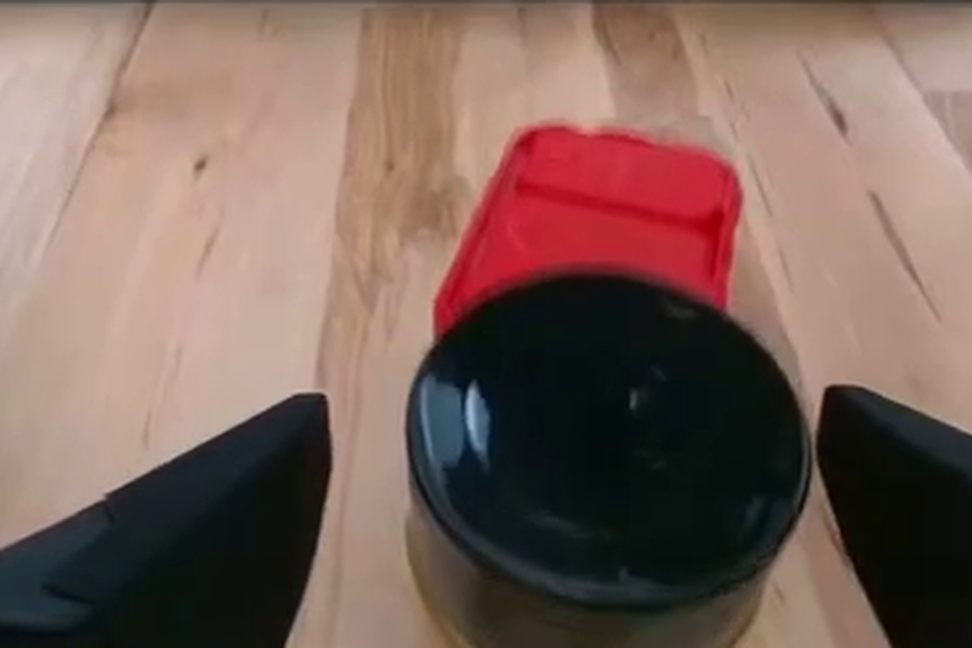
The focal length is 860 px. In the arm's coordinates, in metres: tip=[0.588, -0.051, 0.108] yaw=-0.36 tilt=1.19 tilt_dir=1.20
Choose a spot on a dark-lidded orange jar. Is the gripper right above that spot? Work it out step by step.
Dark-lidded orange jar: pixel (612, 459)
Going straight down, the gripper lands at: (588, 429)
Offset right in the picture ~ 0.000 m
Offset up in the picture ~ -0.016 m
Picture right, in the arm's axes = (cos(yaw), sin(yaw)) = (cos(-0.36), sin(-0.36)) = (0.936, -0.352)
Picture up, in the arm's axes = (-sin(yaw), cos(yaw)) = (0.352, 0.936)
Move = offset right * picture right + offset up * picture up = 0.000 * (0.936, -0.352) + (-0.016) * (0.352, 0.936) = (-0.006, -0.015) m
New position = tip + move = (0.588, -0.051) + (-0.006, -0.015) = (0.582, -0.066) m
Length of the move = sqrt((-0.006)**2 + (-0.015)**2) = 0.016 m
Lined up (within 0.02 m)? 0.016 < 0.02, so yes
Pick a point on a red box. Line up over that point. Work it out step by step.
Red box: pixel (612, 201)
Going straight down, the gripper lands at: (588, 429)
Offset right in the picture ~ 0.009 m
Offset up in the picture ~ 0.061 m
Picture right, in the arm's axes = (cos(yaw), sin(yaw)) = (cos(-0.36), sin(-0.36)) = (0.936, -0.352)
Picture up, in the arm's axes = (-sin(yaw), cos(yaw)) = (0.352, 0.936)
Move = offset right * picture right + offset up * picture up = 0.009 * (0.936, -0.352) + 0.061 * (0.352, 0.936) = (0.030, 0.054) m
New position = tip + move = (0.588, -0.051) + (0.030, 0.054) = (0.618, 0.003) m
Length of the move = sqrt(0.030**2 + 0.054**2) = 0.062 m
Lined up before the move (within 0.02 m)? 0.062 >= 0.02, so no
